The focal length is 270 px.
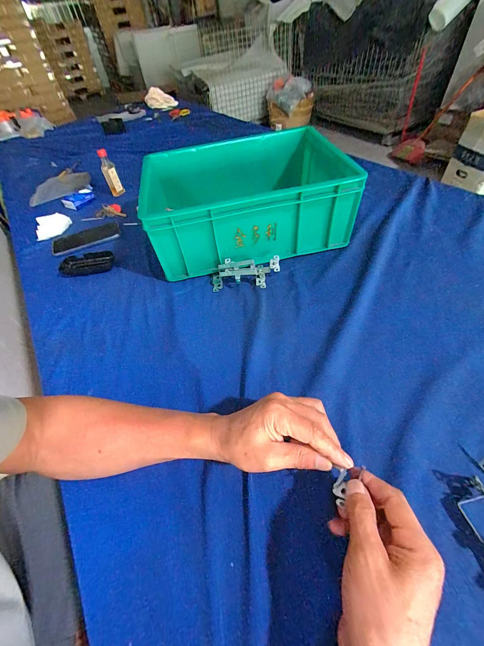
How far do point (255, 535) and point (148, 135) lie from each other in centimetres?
148.3

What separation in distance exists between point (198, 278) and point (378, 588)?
489mm

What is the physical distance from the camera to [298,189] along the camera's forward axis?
1.487 ft

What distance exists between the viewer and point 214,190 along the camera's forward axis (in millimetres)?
711

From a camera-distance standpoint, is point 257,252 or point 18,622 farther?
point 257,252

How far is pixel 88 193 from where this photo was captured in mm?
782

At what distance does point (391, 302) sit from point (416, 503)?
292 mm

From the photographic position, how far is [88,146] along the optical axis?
3.446 ft

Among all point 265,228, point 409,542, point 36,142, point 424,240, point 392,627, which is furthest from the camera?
point 36,142

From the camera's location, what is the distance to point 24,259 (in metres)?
0.631

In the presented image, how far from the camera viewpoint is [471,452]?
0.304 metres

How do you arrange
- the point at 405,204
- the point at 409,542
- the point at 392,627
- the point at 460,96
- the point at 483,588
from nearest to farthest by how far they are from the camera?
1. the point at 392,627
2. the point at 409,542
3. the point at 483,588
4. the point at 405,204
5. the point at 460,96

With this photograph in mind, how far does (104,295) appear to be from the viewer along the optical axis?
0.548 m

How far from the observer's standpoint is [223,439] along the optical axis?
0.283 meters

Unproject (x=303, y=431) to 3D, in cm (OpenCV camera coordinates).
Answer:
(5.9, 10.4, 25.9)

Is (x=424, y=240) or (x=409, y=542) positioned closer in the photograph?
(x=409, y=542)

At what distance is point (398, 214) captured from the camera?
24.36 inches

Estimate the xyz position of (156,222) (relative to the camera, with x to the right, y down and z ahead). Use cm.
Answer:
(-14.2, -16.6, 44.6)

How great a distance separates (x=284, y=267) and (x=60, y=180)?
79.7cm

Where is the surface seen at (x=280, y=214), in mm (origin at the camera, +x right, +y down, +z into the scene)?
(70, -195, 484)

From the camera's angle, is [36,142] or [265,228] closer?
[265,228]

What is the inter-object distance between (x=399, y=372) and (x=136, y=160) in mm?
1161

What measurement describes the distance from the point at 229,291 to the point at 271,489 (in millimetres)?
334
